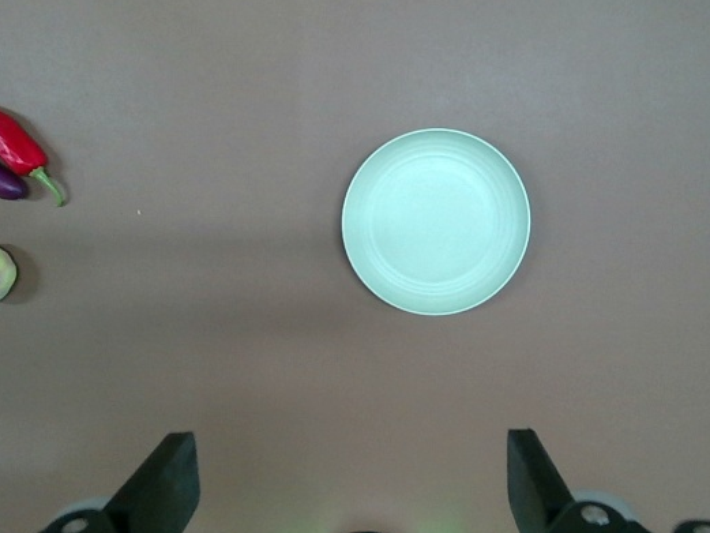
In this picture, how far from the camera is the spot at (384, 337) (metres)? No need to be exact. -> 0.68 metres
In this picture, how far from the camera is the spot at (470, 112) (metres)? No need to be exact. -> 0.62 metres
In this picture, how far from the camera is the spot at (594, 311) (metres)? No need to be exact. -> 0.65 metres
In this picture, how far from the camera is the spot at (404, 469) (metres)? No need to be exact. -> 0.72 metres
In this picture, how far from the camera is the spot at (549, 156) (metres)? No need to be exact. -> 0.62 metres
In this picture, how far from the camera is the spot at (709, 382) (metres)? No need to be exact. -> 0.66 metres
